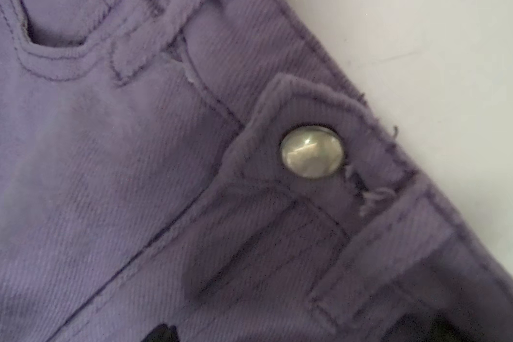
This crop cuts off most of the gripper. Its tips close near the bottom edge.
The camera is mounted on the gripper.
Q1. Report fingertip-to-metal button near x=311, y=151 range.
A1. 5.2 centimeters

